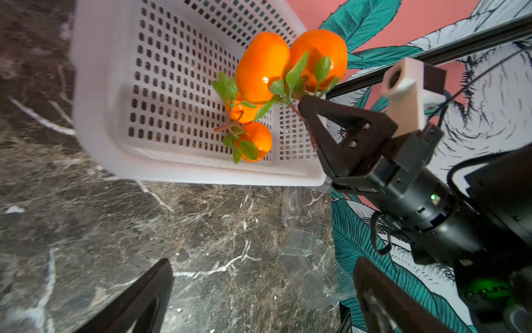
Q: In image terms, is the white basket at x=94, y=86 left of the end effector?
A: Yes.
Q: In image terms, is the empty container at x=307, y=254 left of the end effector?
A: No.
Q: How far ahead of the fingertips, along the gripper's axis, is the white basket at x=94, y=86? Measure in mm. Number only.
A: 60
